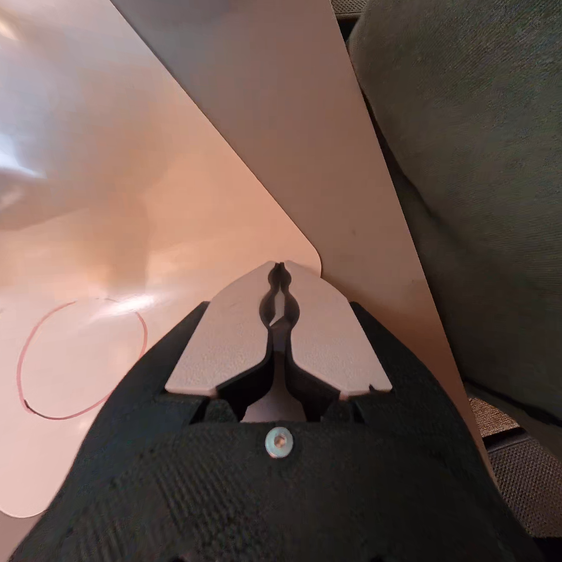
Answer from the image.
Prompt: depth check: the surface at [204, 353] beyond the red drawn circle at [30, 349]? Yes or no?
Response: no

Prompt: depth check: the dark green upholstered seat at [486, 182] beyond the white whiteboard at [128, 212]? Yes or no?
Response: no

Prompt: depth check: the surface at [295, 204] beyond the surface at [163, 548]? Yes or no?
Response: yes

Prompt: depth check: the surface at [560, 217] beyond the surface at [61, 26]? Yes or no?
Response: no

